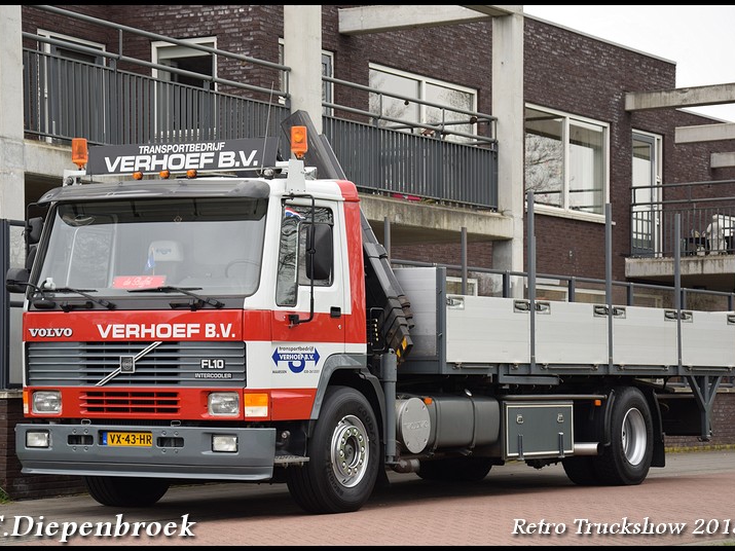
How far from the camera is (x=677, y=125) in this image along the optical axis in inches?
1321

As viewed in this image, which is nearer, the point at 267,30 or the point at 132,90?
the point at 132,90

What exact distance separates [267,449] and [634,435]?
21.9 feet

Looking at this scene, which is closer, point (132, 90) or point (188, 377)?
point (188, 377)

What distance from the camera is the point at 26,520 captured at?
12.4m

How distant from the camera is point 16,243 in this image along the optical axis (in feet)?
48.8

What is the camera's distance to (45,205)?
12.9 m

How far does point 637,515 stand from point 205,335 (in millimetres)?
4171

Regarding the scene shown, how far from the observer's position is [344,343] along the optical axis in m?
13.1

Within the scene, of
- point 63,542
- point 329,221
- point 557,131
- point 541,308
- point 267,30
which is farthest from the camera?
point 557,131

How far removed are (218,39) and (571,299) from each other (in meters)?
8.15

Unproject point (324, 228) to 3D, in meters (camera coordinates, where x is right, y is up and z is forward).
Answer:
(-0.37, 0.40, 12.55)

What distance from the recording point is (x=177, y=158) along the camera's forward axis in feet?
42.7

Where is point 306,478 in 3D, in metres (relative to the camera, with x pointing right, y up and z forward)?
(-0.52, -1.73, 12.53)

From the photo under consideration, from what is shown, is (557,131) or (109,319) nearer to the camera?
(109,319)

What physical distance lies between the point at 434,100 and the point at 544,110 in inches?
132

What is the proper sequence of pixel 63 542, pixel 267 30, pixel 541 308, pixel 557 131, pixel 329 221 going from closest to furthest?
pixel 63 542 < pixel 329 221 < pixel 541 308 < pixel 267 30 < pixel 557 131

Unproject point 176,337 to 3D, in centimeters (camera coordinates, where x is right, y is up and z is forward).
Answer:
(-157, -51, 1206)

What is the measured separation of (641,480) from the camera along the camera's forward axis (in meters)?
17.1

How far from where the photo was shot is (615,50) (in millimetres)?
31183

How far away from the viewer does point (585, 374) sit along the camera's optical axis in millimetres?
16480

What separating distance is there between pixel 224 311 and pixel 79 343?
1.38m

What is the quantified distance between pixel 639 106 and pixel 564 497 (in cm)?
1721
